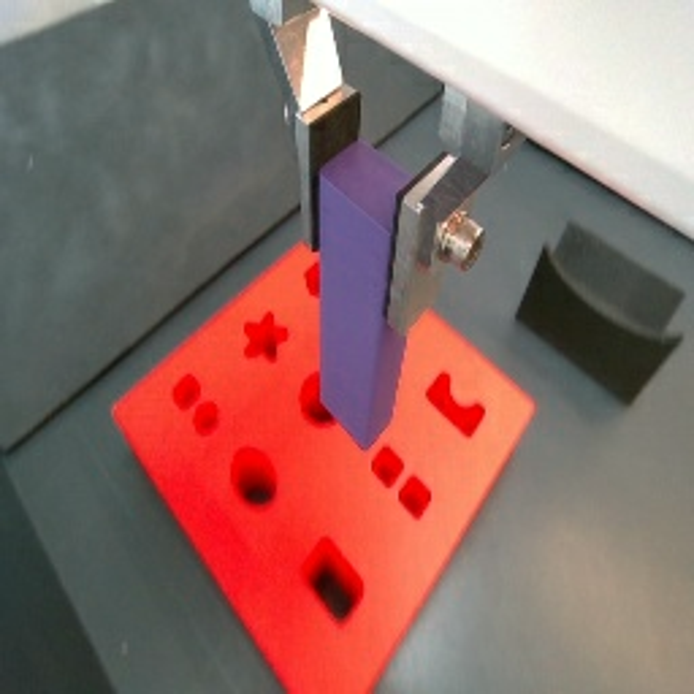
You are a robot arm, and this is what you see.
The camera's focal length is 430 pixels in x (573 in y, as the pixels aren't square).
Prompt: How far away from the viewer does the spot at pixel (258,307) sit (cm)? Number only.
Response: 36.5

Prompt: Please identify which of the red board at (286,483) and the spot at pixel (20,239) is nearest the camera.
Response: red board at (286,483)

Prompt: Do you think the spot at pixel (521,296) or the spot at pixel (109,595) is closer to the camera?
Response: spot at pixel (109,595)

